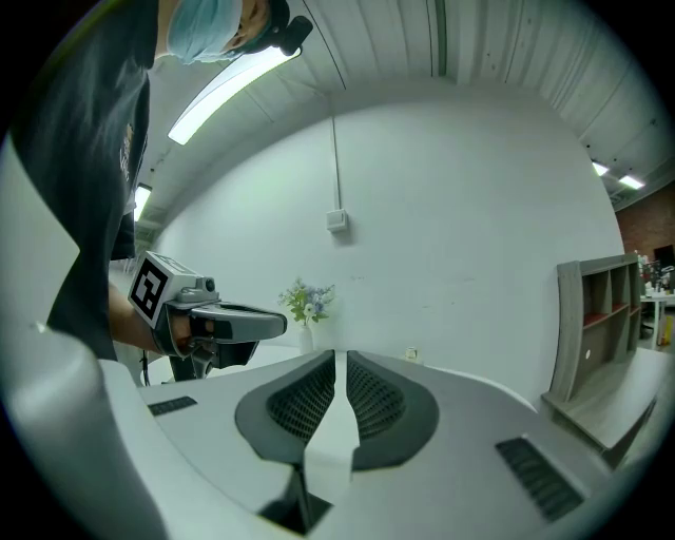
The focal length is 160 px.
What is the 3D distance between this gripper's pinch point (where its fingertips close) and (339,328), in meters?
0.654

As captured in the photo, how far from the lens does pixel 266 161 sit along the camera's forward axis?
3.560 feet

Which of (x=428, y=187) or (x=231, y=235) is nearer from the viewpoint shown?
(x=428, y=187)

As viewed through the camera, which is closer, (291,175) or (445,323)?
(445,323)

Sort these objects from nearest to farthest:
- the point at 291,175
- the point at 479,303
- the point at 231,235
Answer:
the point at 479,303 → the point at 291,175 → the point at 231,235

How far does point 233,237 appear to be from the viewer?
1.099 m

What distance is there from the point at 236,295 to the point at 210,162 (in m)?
1.907

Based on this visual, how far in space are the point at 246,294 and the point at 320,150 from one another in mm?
1077

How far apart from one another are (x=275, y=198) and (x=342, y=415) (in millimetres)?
1146

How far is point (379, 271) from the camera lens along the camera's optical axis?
0.686 meters

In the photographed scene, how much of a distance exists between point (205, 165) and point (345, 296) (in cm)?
248.7

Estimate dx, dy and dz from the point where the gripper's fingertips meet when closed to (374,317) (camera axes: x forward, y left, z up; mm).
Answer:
(562, -159, -162)

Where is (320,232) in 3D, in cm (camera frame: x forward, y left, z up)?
(81.5, 10.4, 18.9)

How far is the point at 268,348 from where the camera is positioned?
0.799m

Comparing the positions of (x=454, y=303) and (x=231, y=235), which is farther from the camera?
(x=231, y=235)

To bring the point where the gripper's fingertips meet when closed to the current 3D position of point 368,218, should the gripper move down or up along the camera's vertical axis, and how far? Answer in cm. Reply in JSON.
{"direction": "up", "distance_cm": 29.0}

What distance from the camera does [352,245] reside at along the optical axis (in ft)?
2.439

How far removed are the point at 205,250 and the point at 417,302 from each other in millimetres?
1790

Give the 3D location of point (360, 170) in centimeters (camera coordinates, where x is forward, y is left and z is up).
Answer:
(77.4, -10.8, 53.0)

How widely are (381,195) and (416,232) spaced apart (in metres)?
0.247

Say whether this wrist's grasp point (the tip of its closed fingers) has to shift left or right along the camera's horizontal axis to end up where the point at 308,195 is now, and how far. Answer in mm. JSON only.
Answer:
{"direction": "left", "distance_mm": 178}

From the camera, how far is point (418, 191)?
65.9cm

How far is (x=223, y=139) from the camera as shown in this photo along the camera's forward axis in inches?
48.77

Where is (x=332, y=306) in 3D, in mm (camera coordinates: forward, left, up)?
(743, 35, -180)

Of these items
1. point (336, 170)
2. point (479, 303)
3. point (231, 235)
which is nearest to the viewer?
point (479, 303)

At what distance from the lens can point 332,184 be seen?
82.3 centimetres

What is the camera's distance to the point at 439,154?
0.636m
